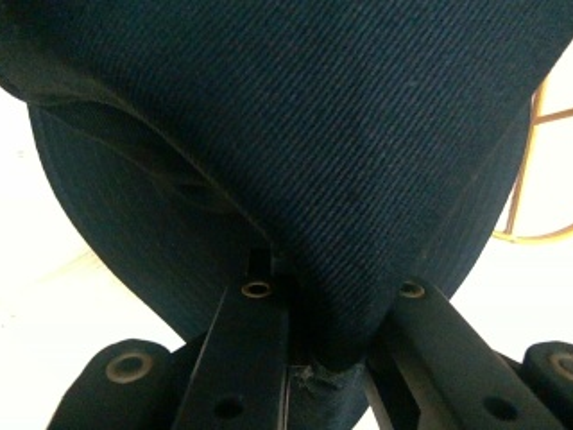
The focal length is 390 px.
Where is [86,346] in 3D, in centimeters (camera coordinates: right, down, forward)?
(-11.8, 7.8, 22.4)

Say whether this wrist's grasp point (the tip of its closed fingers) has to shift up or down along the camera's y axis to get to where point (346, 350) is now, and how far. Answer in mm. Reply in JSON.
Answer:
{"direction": "down", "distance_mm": 20}

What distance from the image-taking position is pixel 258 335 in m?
0.066

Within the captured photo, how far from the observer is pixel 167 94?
0.066 m

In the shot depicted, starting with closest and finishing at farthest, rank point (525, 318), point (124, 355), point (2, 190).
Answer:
point (124, 355)
point (2, 190)
point (525, 318)

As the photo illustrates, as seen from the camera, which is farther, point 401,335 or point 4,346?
point 4,346

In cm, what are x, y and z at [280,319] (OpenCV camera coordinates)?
(-0.1, 1.9, 7.0)

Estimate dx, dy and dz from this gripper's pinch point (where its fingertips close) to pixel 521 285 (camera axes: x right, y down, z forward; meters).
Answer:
(0.151, 0.041, 0.151)

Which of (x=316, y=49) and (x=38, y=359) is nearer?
(x=316, y=49)

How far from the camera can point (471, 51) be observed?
0.214 ft

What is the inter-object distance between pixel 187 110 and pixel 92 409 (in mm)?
48

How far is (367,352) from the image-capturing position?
8.0cm

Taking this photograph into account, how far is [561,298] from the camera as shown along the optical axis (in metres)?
0.268

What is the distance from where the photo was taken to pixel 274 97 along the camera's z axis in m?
0.063

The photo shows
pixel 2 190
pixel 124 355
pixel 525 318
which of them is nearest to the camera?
pixel 124 355

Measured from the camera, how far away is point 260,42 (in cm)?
6.2

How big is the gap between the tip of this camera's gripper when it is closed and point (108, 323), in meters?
0.169

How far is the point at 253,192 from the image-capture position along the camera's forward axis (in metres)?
0.067

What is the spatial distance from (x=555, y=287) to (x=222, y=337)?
11.07 inches

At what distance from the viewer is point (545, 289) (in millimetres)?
266

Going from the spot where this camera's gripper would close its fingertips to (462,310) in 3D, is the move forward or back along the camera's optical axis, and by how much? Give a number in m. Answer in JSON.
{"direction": "forward", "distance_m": 0.144}

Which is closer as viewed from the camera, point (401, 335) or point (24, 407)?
point (401, 335)

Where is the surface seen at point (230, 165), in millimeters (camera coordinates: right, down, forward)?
(-10, -8, 66)

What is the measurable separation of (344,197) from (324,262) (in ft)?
0.039

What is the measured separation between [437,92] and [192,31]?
0.042m

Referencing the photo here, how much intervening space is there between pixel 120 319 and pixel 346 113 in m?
0.211

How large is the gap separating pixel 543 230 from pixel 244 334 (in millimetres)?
268
